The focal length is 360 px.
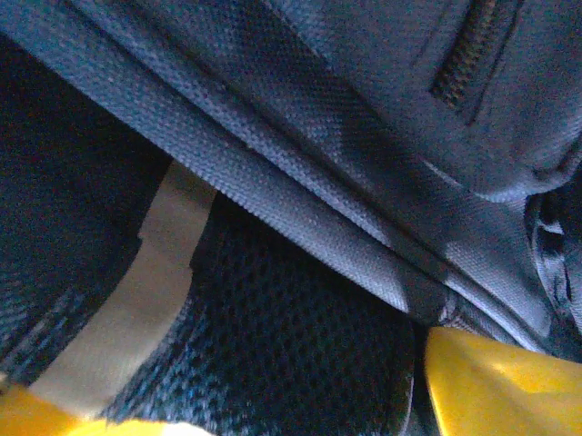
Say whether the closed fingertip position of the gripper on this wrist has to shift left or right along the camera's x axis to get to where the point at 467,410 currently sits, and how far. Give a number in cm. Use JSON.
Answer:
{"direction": "right", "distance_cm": 3.4}

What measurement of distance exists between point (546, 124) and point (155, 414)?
12.9cm

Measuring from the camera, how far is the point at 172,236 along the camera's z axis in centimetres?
8.0

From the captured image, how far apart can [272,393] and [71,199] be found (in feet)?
0.203

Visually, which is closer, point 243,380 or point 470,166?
point 243,380

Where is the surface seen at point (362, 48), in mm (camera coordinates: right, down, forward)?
(17, -42, 86)

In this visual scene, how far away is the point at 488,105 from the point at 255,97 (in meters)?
0.071

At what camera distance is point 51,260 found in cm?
6.7

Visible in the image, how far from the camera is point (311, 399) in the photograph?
0.281 ft

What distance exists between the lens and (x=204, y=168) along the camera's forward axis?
7.6 centimetres

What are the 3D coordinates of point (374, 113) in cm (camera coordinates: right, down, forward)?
(2.1, -2.8, 9.4)

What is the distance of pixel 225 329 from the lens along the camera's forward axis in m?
0.081

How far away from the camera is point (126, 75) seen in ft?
0.219

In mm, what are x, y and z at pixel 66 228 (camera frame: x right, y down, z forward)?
(-45, 2, 70)

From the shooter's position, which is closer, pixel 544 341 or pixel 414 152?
pixel 414 152

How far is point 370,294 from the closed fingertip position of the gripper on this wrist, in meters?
0.024

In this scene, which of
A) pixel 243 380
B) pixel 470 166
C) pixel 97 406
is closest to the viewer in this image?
pixel 97 406

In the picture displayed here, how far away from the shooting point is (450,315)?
4.02 inches

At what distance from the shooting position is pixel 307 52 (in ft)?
0.269

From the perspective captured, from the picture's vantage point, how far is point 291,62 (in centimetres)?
8.0

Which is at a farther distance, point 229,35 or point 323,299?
point 323,299

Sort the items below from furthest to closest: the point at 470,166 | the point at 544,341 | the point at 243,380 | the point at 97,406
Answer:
the point at 544,341 → the point at 470,166 → the point at 243,380 → the point at 97,406

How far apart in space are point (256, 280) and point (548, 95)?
4.04 inches

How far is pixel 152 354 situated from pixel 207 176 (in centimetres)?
3.8

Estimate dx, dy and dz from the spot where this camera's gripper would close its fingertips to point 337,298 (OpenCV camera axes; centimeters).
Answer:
(1.0, -1.3, 0.0)

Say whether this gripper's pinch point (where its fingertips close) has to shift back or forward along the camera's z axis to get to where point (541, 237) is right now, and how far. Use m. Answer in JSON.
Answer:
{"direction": "forward", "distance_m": 0.031}

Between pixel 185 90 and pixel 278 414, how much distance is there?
7.5cm
